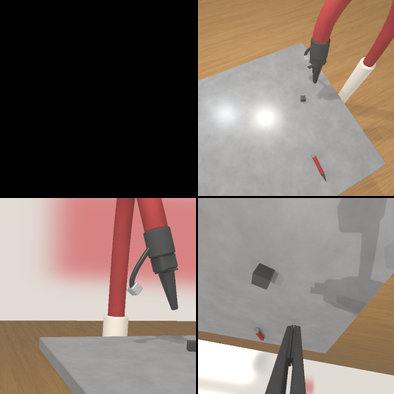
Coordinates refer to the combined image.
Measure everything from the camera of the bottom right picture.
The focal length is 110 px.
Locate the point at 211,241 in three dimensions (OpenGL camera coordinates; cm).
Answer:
(-11.5, 7.5, -16.5)

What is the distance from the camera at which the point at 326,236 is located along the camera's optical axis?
0.411 feet

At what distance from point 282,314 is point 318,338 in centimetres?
16.5

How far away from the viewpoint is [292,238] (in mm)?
136

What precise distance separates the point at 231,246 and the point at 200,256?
69mm

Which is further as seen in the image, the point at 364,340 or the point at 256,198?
the point at 364,340

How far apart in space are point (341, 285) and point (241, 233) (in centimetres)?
15.5

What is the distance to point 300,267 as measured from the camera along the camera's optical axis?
0.17m

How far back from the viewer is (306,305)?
0.787ft

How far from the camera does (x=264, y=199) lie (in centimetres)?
11.3

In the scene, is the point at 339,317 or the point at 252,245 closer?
the point at 252,245

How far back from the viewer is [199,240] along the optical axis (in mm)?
168

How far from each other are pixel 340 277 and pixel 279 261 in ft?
0.31

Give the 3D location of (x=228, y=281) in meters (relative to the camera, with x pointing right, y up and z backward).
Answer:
(-0.128, 0.027, -0.229)

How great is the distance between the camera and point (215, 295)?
0.28m

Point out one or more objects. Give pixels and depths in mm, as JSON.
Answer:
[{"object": "marker", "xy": [258, 333], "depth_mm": 405}, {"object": "cube", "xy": [262, 276], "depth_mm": 165}]

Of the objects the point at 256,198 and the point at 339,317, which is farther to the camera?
the point at 339,317

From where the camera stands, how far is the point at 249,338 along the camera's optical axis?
533mm
